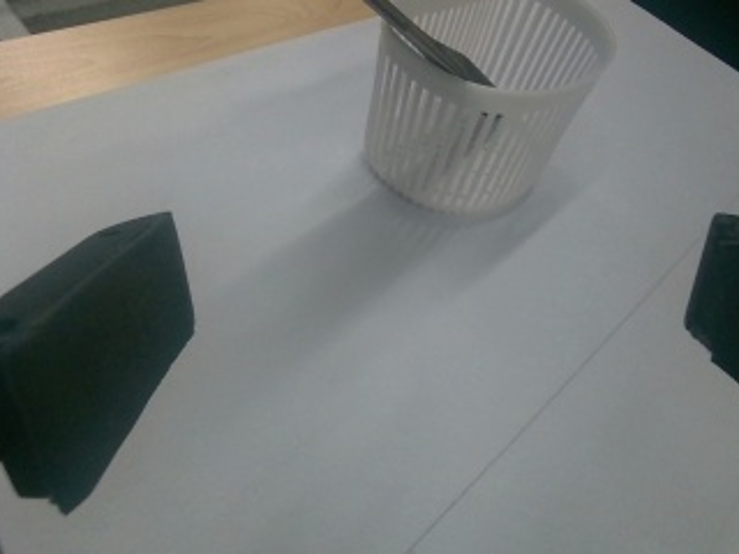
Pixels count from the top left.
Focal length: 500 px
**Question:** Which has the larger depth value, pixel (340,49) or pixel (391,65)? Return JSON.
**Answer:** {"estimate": "pixel (340,49)"}

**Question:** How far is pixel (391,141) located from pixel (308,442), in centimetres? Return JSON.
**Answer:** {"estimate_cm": 15.9}

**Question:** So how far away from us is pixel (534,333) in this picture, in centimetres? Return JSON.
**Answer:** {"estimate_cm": 26.1}

